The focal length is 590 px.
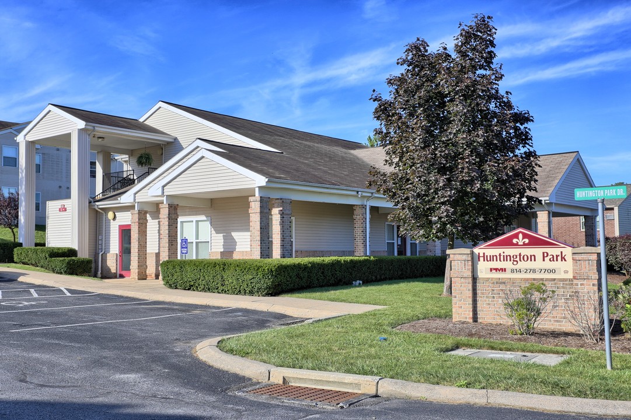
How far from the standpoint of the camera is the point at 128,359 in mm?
8758

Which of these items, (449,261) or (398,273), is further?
(398,273)

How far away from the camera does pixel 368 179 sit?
84.1 feet

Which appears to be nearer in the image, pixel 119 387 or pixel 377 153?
pixel 119 387

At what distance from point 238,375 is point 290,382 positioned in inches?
32.5

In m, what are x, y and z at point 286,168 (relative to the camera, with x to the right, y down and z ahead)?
(-1.03, -1.46, 20.89)

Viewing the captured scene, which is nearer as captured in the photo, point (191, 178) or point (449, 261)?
point (449, 261)

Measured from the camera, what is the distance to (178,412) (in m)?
6.07

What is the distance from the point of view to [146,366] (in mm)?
8281

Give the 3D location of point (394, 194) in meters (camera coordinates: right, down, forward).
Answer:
(2.26, -0.44, 16.81)

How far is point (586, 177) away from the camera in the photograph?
28.9 metres

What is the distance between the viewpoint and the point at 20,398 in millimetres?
6457

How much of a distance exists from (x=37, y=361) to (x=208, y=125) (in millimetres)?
19352

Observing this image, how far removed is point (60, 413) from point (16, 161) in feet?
135

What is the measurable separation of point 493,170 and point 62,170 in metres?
38.0

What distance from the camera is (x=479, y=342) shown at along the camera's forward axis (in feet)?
30.8

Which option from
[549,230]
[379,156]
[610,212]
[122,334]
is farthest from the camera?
[610,212]

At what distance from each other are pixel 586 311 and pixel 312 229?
575 inches

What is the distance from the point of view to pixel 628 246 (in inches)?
1024

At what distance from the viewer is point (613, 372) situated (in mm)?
7293

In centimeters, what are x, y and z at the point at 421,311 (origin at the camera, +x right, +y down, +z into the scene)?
(231, 222, 1284)

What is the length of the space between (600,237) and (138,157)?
24349mm

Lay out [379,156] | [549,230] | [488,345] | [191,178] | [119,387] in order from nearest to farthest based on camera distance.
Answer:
[119,387], [488,345], [191,178], [549,230], [379,156]
